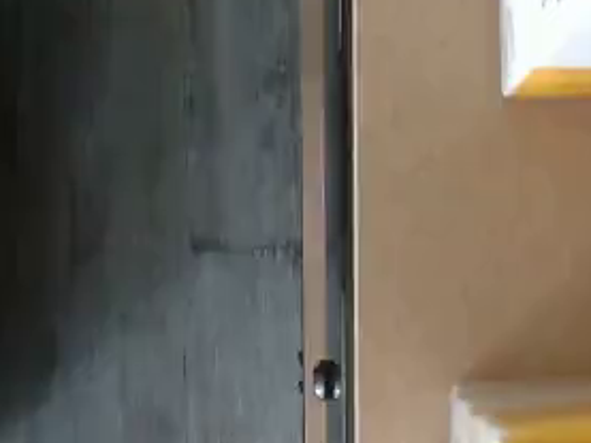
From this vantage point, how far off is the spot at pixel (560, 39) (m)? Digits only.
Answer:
0.204
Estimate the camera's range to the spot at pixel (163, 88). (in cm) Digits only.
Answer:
102.0
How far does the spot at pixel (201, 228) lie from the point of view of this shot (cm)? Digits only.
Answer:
100.8
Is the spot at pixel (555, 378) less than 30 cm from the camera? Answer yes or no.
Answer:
Yes
